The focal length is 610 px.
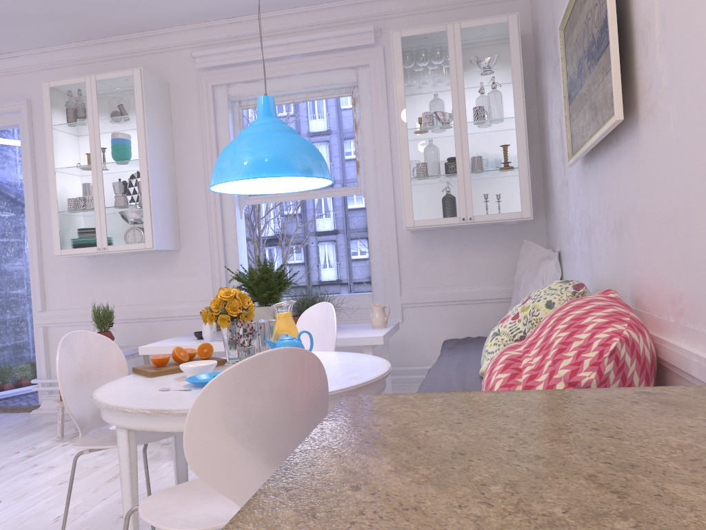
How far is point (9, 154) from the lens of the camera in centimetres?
583

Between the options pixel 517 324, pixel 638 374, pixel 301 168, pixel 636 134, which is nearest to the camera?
pixel 638 374

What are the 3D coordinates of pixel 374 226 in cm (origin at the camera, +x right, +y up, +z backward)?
(16, 28, -450)

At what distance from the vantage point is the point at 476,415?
73cm

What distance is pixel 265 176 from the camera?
251 cm

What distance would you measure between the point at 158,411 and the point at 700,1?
5.79 feet

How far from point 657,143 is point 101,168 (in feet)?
12.7

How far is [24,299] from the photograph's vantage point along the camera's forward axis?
5.87m

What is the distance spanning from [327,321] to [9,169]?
4.26m

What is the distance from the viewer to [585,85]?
2207mm

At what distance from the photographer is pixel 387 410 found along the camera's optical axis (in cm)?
79

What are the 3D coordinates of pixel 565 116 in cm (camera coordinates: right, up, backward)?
(94, 65, -270)

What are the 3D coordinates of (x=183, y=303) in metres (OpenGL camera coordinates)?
(-1.32, -0.30, -4.76)

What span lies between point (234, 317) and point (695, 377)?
180 cm

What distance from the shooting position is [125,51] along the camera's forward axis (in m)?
4.82

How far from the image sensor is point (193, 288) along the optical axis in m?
4.75

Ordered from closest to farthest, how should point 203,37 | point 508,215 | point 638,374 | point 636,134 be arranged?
point 638,374, point 636,134, point 508,215, point 203,37

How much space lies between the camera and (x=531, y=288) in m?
3.81

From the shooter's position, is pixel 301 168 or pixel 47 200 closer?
pixel 301 168

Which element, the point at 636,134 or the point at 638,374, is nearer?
the point at 638,374

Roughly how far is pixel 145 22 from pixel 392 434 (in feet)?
15.2

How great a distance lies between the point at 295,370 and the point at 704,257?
3.21ft

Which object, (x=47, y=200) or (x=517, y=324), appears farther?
(x=47, y=200)
